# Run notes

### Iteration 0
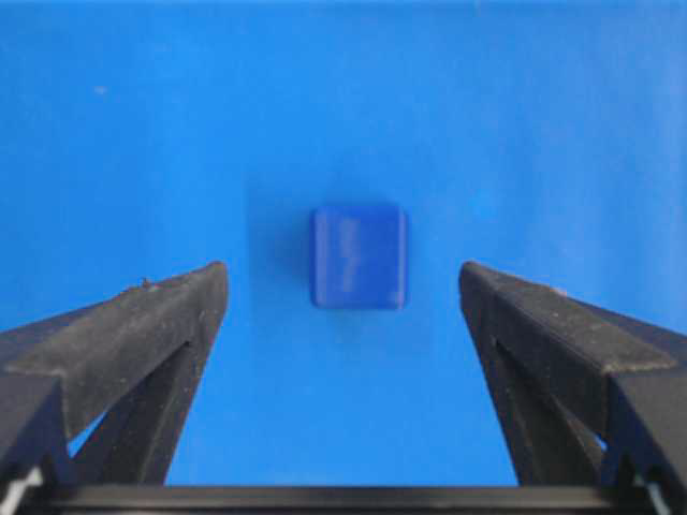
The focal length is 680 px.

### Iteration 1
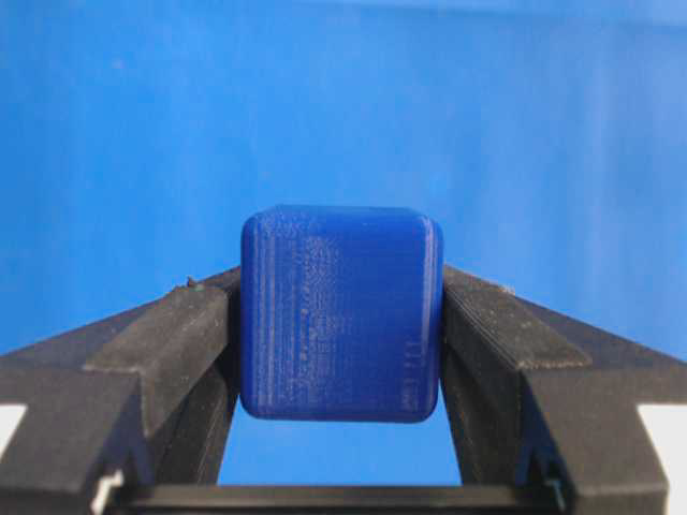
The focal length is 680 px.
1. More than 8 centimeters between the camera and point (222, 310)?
yes
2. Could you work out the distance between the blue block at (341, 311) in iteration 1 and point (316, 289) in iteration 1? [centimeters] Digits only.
0.6
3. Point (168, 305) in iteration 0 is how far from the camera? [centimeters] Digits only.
12.8
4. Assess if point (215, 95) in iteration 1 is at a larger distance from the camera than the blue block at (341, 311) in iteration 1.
yes
